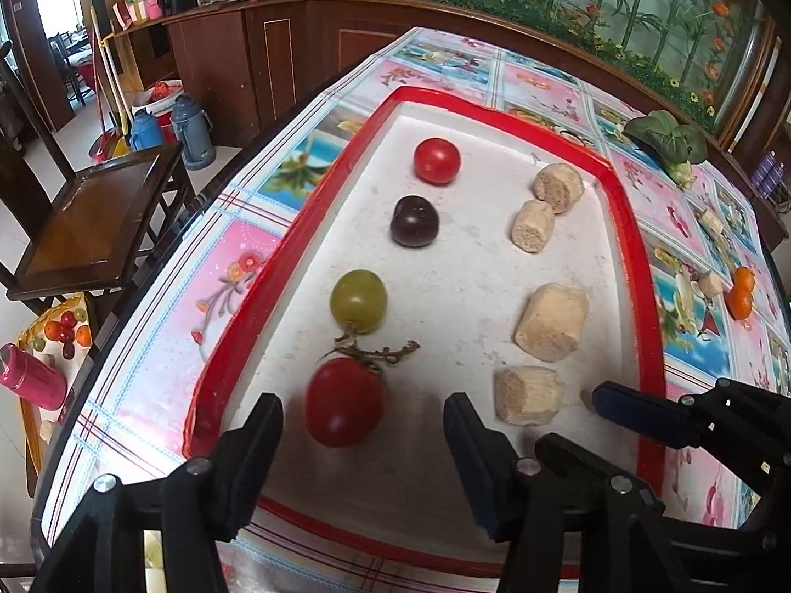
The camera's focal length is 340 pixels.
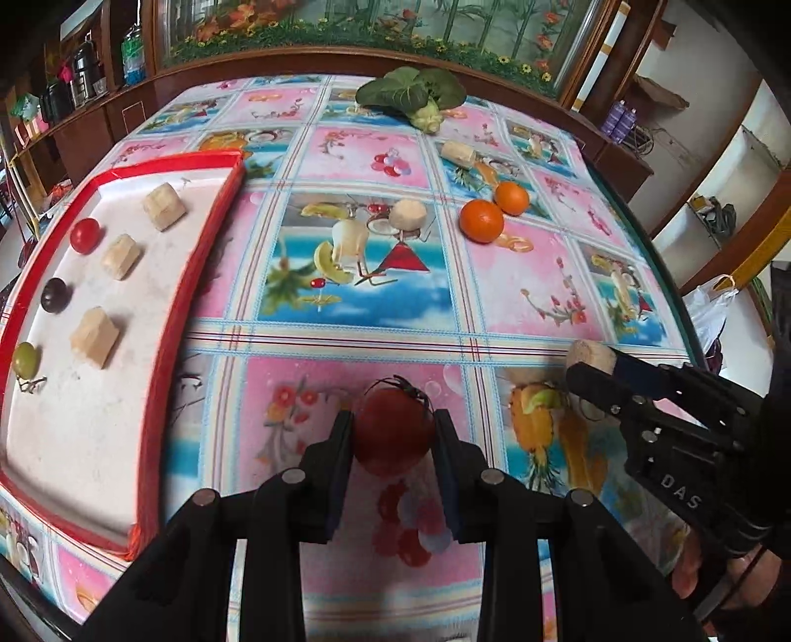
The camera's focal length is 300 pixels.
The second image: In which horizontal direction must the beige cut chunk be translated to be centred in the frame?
right
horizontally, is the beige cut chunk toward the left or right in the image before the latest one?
right
